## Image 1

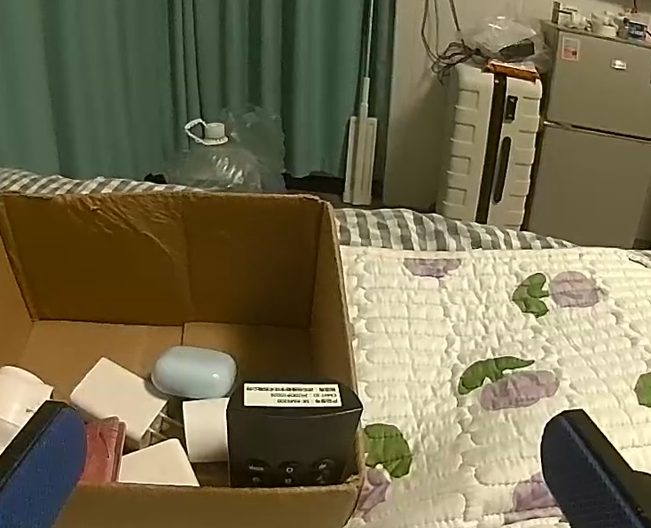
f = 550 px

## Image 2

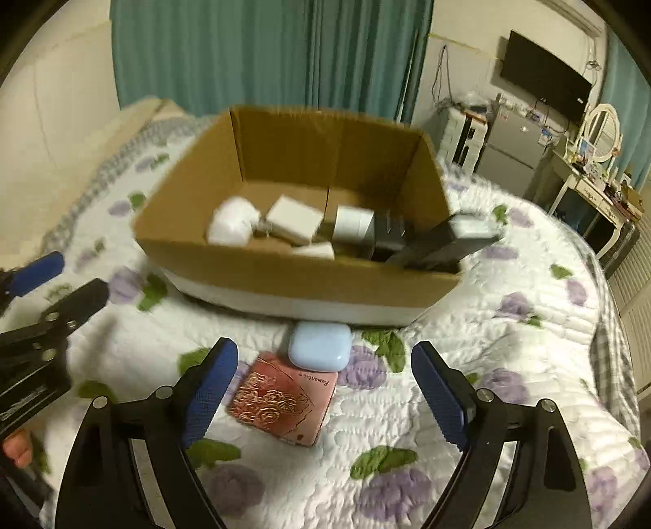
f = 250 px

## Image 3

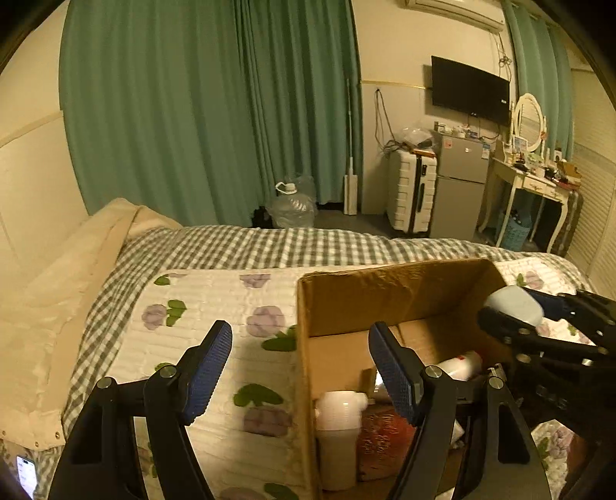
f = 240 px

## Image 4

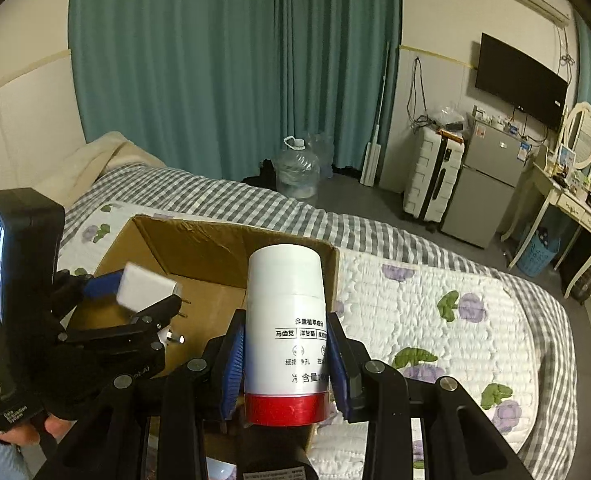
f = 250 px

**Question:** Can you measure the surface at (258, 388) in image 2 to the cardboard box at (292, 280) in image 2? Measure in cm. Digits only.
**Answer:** 10

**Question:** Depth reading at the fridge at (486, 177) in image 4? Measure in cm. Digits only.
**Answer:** 117

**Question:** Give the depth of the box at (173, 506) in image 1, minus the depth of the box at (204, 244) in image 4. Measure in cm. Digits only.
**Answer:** -7

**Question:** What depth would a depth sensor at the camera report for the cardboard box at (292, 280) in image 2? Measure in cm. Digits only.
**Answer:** 15

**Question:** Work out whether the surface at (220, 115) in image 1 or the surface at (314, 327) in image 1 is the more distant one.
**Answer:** surface at (220, 115) in image 1

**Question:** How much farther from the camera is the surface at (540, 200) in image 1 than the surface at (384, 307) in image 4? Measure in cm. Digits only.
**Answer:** 139

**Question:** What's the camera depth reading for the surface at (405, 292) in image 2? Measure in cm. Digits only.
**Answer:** 15

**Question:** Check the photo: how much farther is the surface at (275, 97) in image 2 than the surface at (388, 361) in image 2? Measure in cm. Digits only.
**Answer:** 126

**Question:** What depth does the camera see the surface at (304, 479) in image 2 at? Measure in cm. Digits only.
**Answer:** 13

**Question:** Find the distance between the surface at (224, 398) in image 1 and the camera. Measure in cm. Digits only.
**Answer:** 30

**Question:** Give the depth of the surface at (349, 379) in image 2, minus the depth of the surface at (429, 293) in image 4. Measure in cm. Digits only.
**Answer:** -9

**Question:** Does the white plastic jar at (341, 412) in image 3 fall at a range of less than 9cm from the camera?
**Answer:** no

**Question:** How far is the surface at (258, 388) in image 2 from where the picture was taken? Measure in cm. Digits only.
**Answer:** 18

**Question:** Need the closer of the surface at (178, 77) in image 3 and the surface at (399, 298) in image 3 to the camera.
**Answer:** surface at (399, 298) in image 3

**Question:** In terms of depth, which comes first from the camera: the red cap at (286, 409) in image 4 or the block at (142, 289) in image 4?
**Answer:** red cap

